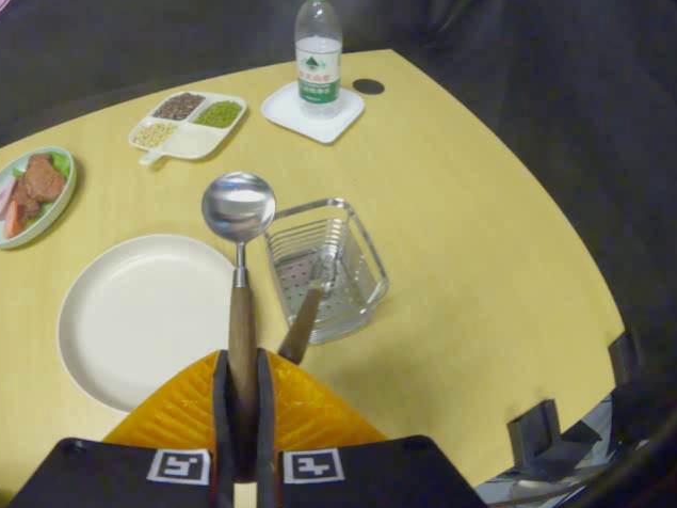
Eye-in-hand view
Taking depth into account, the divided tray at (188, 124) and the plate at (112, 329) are three hundred seventy-four millimetres apart.
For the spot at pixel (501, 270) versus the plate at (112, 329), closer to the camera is the plate at (112, 329).
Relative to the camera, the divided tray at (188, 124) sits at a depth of four hundred seventy-three millimetres.
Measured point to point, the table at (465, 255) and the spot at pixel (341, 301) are one hundred fifty-five millimetres apart.
